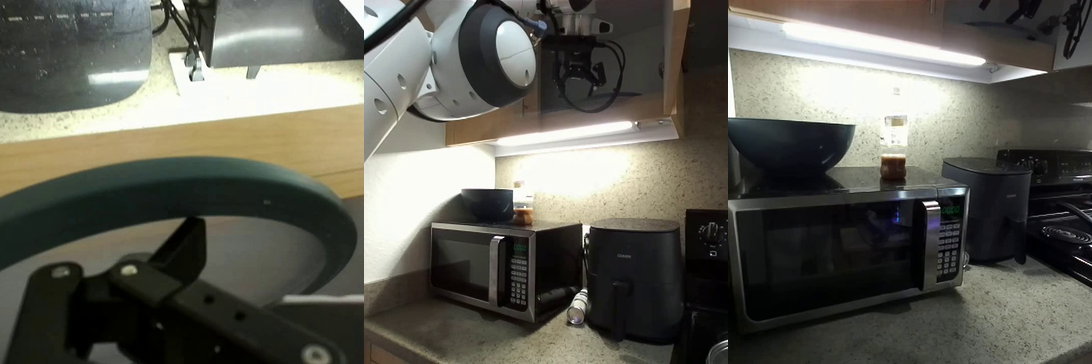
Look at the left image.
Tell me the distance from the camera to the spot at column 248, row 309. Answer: approximately 8.3 centimeters
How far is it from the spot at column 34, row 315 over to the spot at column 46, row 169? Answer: approximately 11.1 centimeters
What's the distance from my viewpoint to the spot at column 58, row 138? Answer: approximately 20.3 centimeters
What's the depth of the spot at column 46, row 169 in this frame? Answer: approximately 19.2 centimeters
